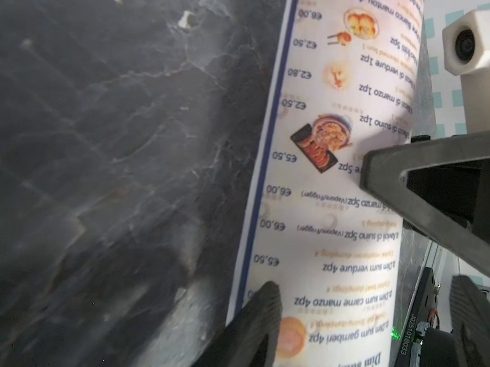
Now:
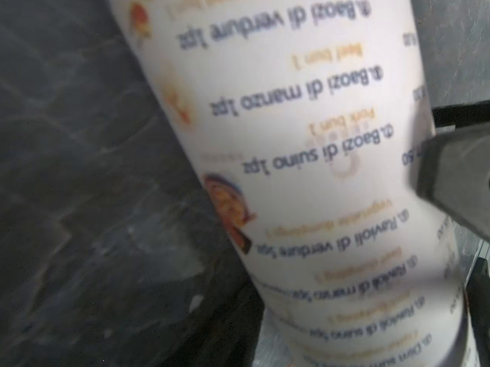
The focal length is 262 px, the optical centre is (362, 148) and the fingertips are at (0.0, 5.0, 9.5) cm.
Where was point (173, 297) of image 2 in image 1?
[162, 288]
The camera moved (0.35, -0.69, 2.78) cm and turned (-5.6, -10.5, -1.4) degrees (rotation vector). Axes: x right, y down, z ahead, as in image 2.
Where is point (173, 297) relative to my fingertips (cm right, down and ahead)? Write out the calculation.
In image 1: (162, 288)
Lens distortion: small
Corrected for the turn = (162, 288) rotated by (5.6, 10.5, 1.4) degrees = (233, 240)
Disparity in x = 233 - 173 = 60 px
Pixels from centre = 233 - 362 = -129 px
Depth = (focal length × move right - pixels from centre × move ahead) / disparity = (262 × 0.35 - (-129) × 2.78) / 60 = (91.7 - (-358.62)) / 60 = 450.32 / 60 = 7.5 cm
Right of the camera ≈ -5.5 cm
Down from the camera ≈ 4.0 cm
From the fingertips = (right, down, depth) - fingertips = (-5.5, 4.0, 7.5) - (0.0, 5.0, 9.5) = (-5.5, -1.0, -2.0) cm
Would the fingertips close on that exact spot? no
